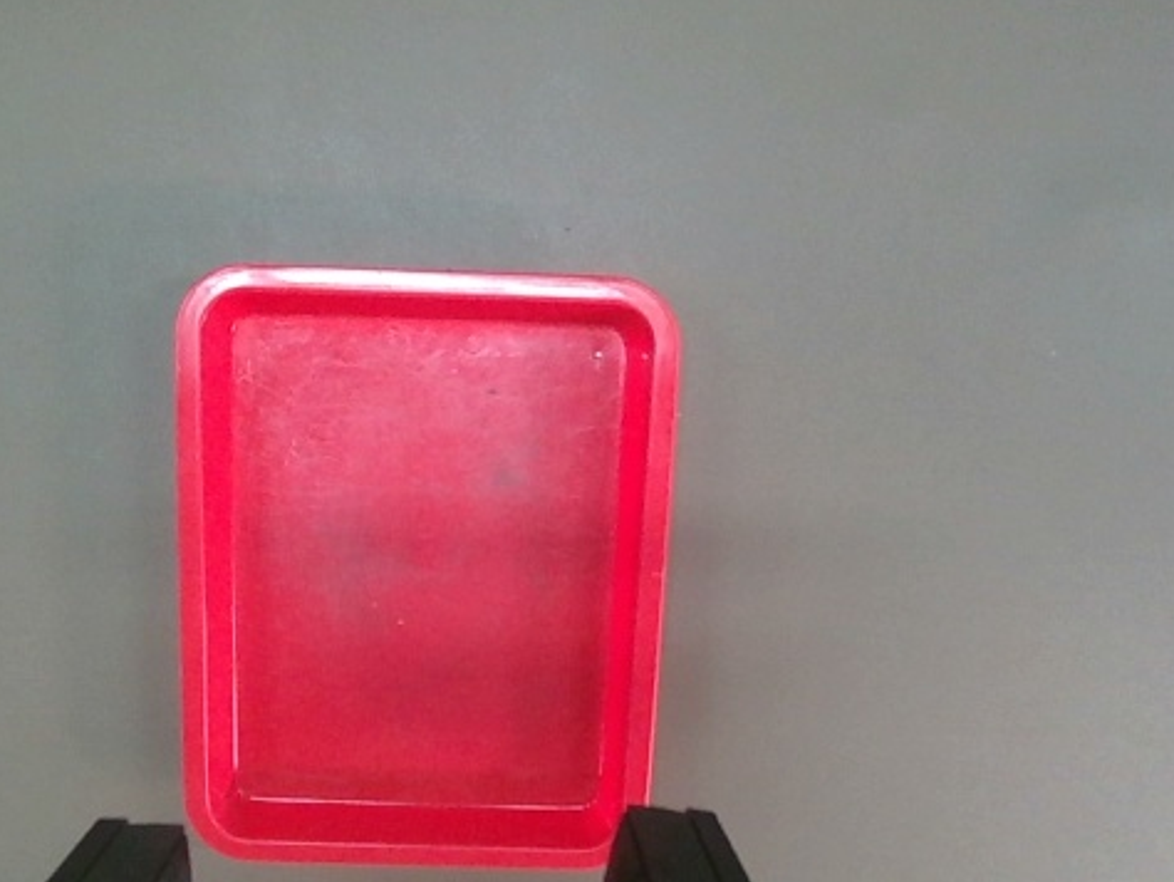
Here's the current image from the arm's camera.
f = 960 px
- Would a ruler show the red plastic tray as wider than 600 mm?
- No.
- What's the depth to the red plastic tray (millimetres)?
- 539 mm.
